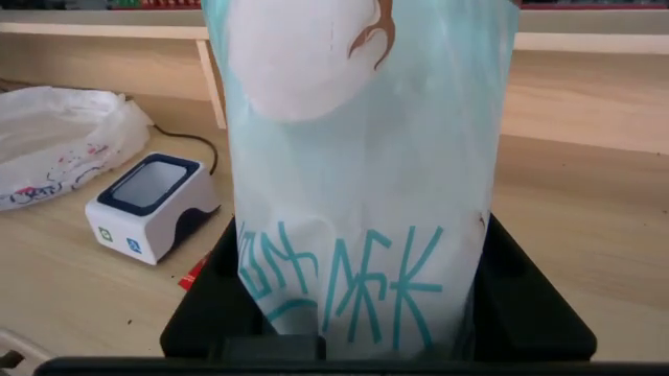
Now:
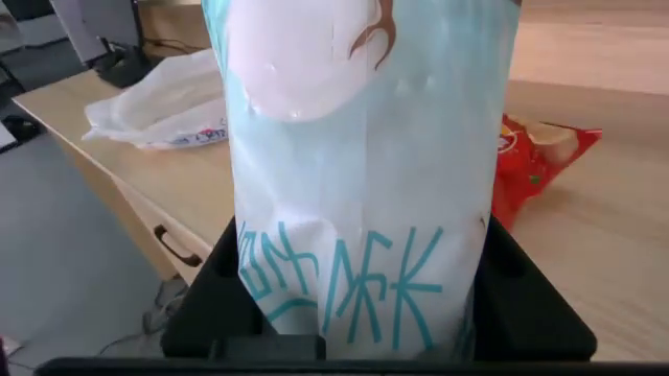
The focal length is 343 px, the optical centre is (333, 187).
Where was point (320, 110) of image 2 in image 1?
moved
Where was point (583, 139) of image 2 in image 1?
hidden
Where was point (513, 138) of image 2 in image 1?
hidden
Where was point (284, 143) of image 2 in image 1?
moved
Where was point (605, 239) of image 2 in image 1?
hidden
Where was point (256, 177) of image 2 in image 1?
moved
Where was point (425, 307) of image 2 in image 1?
moved
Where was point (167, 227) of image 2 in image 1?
out of view
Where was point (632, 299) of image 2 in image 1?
hidden
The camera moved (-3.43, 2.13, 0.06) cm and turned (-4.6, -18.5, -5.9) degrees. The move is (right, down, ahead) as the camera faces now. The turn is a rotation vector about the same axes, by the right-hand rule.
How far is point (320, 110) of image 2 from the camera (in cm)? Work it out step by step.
In image 1: it moved, so can't triangulate
Depth ≈ 6.7 cm
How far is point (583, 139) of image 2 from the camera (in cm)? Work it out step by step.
In image 1: hidden, so can't triangulate
Depth ≈ 32.2 cm
